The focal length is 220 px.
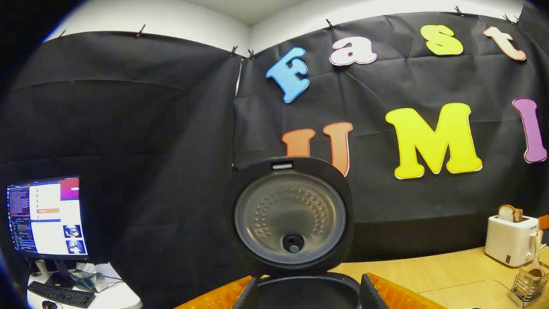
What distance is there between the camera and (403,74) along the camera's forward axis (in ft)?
2.245

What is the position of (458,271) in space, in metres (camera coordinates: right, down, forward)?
(0.527, 0.370, 0.350)

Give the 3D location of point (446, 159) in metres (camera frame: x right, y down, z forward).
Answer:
(0.583, -0.006, 0.557)

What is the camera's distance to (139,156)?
30.27 inches

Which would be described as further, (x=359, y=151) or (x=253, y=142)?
(x=253, y=142)

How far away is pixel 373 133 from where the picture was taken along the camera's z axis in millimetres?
735

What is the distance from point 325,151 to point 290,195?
533 millimetres

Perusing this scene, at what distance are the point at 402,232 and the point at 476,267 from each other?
322 millimetres

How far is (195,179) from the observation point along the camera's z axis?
907 millimetres

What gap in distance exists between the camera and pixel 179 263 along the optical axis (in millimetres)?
732

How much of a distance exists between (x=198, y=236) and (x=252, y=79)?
0.965 metres

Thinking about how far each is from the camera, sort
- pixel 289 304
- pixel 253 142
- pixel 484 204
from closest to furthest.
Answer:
1. pixel 289 304
2. pixel 484 204
3. pixel 253 142

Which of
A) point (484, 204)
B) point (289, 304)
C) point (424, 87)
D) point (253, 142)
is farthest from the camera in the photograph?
point (253, 142)

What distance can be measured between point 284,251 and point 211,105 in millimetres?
931

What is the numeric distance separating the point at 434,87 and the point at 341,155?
49.2 cm

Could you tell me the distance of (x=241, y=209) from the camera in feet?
1.138

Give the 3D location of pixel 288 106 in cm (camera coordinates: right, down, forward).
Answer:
(6.1, -25.8, 99.1)

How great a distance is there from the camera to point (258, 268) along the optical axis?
0.345m

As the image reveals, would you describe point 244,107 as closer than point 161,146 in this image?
No

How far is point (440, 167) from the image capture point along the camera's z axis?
567 mm

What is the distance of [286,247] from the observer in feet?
1.127

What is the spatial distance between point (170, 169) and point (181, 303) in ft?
2.176
